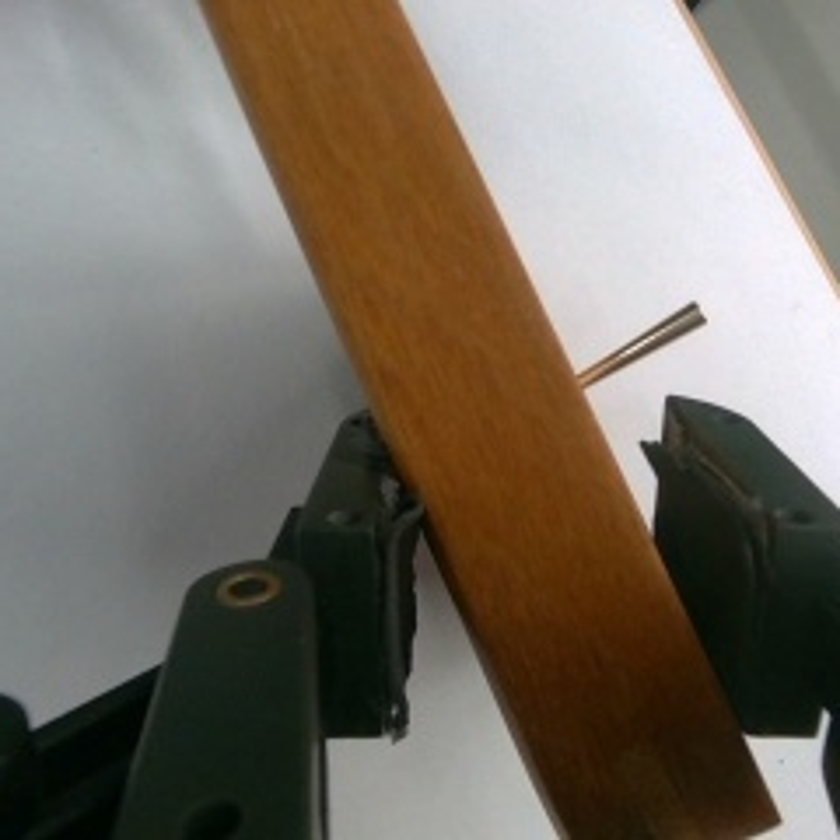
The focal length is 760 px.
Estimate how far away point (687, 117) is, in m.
0.404
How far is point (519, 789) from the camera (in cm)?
19.4
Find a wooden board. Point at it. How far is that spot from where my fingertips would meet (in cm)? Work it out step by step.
Where the fingertips would meet: at (534, 463), depth ≈ 11.2 cm
Wooden board: at (617, 712), depth ≈ 8.2 cm
Forward = object depth - fingertip depth = 8.2 - 11.2 = -3.0 cm
Right of the fingertips ≈ 0.7 cm
Down from the fingertips ≈ 2.5 cm
Distance = sqrt(forward^2 + right^2 + down^2) = sqrt((-3.0)^2 + 0.7^2 + 2.5^2) = 4.0 cm
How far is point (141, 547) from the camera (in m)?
0.167
